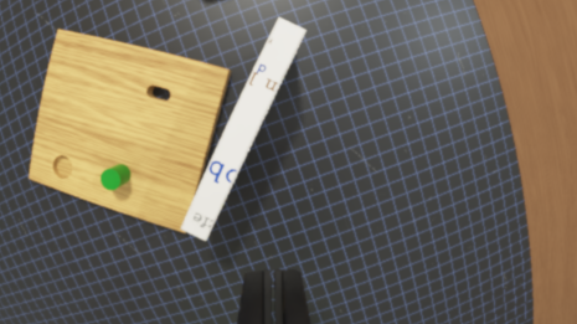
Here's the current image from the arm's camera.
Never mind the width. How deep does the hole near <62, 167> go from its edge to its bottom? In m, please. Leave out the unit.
0.005
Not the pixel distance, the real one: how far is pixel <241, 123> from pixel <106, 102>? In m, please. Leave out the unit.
0.110
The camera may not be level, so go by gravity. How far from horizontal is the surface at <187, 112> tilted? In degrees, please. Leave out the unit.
0
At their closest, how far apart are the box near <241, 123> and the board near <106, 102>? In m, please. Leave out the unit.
0.006
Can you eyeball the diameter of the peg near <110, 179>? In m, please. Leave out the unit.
0.013
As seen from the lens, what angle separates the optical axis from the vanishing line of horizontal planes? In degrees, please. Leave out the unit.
81
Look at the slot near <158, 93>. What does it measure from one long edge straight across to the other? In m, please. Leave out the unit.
0.008
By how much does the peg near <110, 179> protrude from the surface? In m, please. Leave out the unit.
0.017
